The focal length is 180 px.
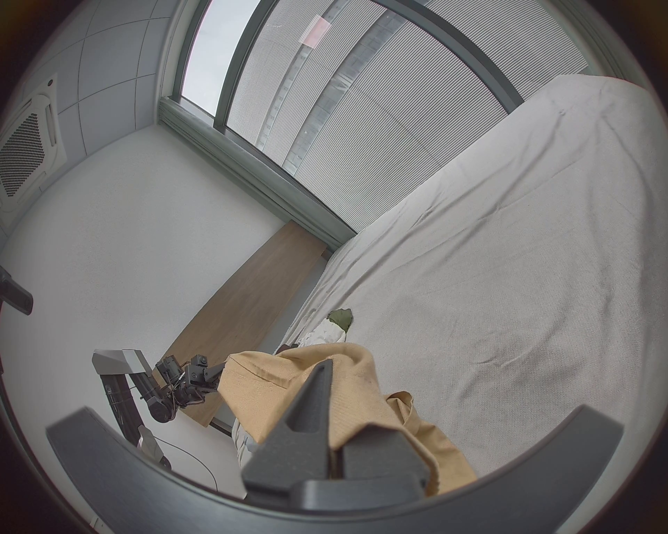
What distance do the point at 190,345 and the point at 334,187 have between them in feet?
4.502

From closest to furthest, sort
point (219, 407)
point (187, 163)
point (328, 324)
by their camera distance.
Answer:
point (328, 324), point (219, 407), point (187, 163)

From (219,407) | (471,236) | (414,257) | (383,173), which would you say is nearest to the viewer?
(471,236)

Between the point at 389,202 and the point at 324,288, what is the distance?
726 mm

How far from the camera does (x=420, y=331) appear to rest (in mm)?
302

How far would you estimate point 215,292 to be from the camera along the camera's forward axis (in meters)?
0.984

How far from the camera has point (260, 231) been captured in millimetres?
1375

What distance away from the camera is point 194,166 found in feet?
4.059

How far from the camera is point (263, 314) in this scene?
103.9 cm

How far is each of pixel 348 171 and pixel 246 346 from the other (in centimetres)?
127.7

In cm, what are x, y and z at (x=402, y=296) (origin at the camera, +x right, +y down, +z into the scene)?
(16.8, 6.8, 41.6)

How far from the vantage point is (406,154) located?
0.928m

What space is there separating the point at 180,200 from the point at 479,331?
173.3 centimetres

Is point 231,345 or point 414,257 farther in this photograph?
point 231,345

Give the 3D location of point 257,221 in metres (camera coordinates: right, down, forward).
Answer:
(-0.620, -0.379, 1.397)

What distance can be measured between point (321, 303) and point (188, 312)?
774 mm

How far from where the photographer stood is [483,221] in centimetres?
32.1

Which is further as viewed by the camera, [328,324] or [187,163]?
[187,163]

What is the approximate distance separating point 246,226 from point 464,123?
160.3cm

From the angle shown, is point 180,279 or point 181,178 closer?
point 180,279

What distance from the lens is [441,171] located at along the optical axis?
29.49 inches

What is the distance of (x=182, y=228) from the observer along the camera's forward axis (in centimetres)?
101.6

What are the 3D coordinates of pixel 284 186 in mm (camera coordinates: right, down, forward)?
(-366, -611, 1268)
